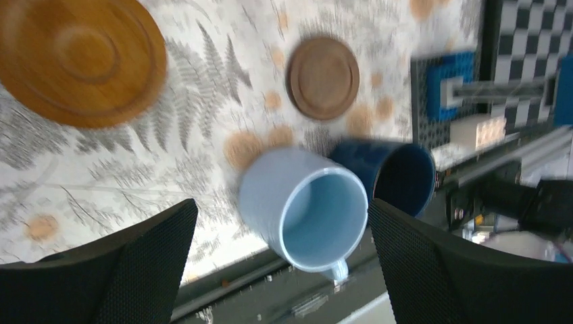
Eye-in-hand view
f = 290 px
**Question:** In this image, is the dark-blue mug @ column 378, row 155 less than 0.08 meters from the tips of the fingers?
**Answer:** No.

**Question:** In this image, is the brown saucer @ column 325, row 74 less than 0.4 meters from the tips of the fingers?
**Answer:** Yes.

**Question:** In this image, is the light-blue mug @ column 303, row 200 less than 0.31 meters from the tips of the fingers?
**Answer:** Yes.

